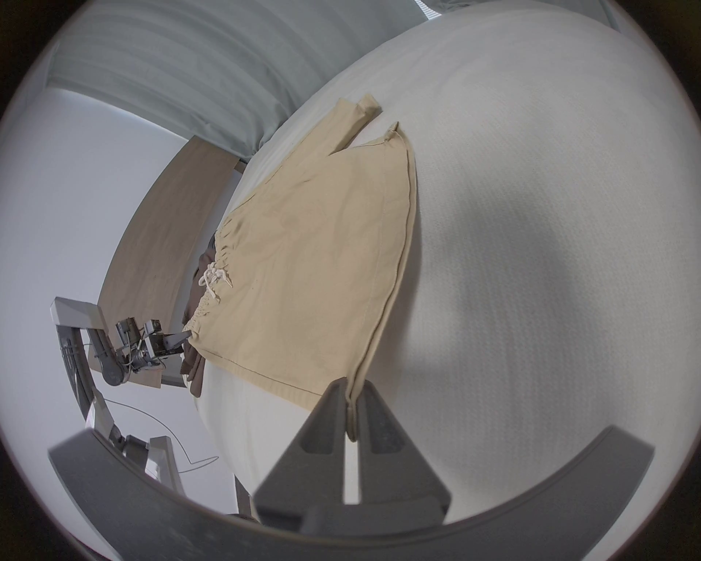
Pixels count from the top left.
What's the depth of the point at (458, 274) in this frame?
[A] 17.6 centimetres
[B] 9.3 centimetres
B
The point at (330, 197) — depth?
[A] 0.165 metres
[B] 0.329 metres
A
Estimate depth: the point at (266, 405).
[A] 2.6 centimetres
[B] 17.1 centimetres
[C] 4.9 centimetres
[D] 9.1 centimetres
B
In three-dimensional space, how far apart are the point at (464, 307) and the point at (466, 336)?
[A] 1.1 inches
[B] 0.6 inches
B
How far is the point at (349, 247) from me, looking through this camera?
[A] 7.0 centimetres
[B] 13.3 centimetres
B
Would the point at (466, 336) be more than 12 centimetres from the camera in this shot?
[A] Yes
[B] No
B
